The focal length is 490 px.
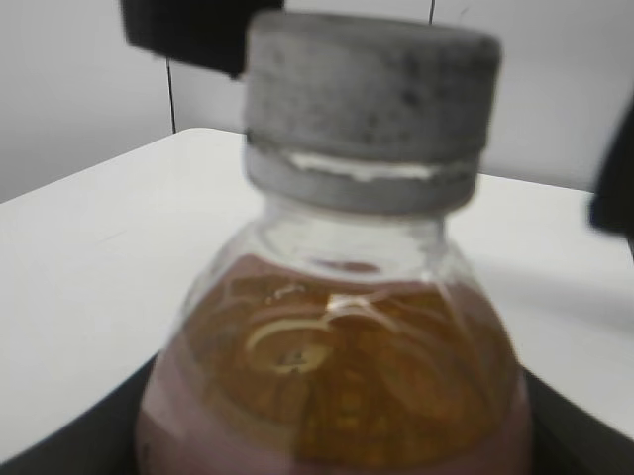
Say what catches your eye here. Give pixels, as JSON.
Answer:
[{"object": "bottle", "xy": [337, 376]}]

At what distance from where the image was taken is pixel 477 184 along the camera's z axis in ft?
1.92

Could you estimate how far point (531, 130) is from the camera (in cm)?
59.6

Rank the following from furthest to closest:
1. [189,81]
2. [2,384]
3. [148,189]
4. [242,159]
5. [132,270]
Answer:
[189,81] > [242,159] > [148,189] > [132,270] > [2,384]

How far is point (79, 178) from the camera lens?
557 millimetres

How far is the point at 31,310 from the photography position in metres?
0.35

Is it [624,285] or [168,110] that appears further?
[168,110]

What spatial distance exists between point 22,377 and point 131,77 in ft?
1.73

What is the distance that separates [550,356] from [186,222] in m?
0.33

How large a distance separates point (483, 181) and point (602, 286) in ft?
0.73

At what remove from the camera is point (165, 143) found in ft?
2.22

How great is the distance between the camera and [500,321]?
356 millimetres

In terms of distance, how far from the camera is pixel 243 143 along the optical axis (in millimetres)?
689

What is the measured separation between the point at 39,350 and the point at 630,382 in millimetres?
371

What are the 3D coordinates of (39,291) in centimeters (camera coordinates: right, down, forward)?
(-20.7, 5.2, 36.6)

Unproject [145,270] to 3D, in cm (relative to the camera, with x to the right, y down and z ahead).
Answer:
(-14.0, 4.0, 39.8)

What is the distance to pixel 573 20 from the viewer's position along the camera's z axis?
53.3cm

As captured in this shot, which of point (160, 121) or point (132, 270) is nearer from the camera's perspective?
point (132, 270)
